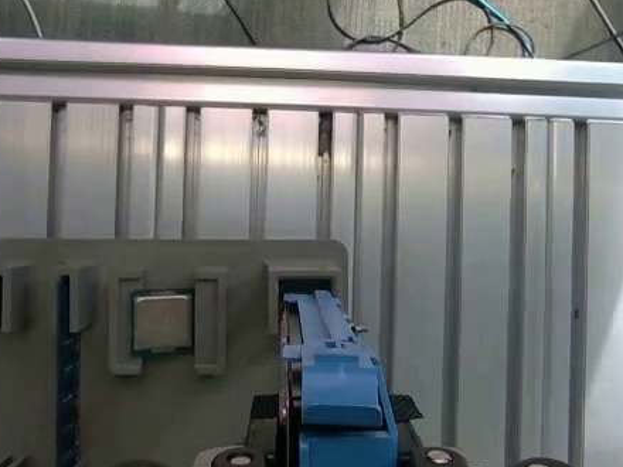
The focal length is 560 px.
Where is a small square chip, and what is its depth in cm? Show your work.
Pixel: (164, 321)
Endpoints: (130, 321), (193, 321)
Size in pixels = 193 − 130 = 63 px
True size ≈ 3.4 cm
Depth = focal length × true size ÷ size in pixels = 560 × 3.4 ÷ 63 = 30.2 cm
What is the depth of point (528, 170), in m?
0.347
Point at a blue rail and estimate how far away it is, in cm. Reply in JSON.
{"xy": [339, 404], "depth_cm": 12.4}
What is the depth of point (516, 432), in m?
0.342
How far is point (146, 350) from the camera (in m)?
0.315
